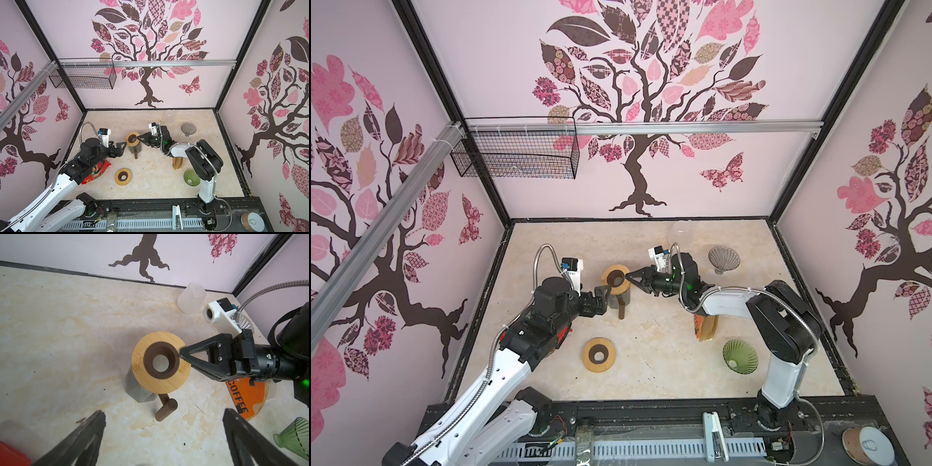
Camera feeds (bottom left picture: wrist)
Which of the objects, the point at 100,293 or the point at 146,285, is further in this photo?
the point at 146,285

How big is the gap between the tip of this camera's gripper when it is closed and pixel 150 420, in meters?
0.227

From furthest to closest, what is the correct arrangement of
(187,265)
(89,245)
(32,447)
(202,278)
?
(202,278), (187,265), (89,245), (32,447)

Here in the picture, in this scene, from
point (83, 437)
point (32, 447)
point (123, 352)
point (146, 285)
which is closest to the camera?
point (83, 437)

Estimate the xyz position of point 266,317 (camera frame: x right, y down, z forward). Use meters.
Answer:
(0.606, -0.164, 0.649)

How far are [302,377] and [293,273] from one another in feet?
2.095

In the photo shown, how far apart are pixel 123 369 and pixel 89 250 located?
15.88 inches

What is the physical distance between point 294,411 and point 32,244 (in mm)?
985

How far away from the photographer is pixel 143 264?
0.523m

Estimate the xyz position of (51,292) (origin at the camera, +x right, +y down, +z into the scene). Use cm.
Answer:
(-29.5, -15.5, 38.8)

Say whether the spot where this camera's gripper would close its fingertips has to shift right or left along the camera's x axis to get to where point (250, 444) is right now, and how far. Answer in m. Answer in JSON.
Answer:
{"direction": "right", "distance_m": 0.044}

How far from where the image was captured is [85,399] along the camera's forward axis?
0.937ft

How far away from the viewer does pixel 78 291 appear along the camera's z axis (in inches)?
16.41

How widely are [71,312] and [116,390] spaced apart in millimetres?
246

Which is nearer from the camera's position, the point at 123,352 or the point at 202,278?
the point at 123,352

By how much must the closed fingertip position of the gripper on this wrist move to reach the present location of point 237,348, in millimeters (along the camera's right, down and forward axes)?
(120, -50, 92)

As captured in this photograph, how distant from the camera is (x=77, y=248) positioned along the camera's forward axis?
1.409ft

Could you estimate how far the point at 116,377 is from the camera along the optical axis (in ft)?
1.061

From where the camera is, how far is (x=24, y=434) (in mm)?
239

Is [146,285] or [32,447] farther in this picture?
[146,285]

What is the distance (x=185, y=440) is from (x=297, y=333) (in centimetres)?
28.2

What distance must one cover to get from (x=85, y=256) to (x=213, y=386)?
586mm

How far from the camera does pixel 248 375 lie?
17.8 centimetres

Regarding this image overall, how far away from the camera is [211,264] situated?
607 mm

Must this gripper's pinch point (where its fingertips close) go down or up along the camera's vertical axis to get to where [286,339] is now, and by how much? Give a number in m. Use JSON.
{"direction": "up", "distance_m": 0.062}

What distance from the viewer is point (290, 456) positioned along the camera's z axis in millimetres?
346

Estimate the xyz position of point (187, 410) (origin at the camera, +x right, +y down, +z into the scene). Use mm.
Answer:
(85, 144, 331)
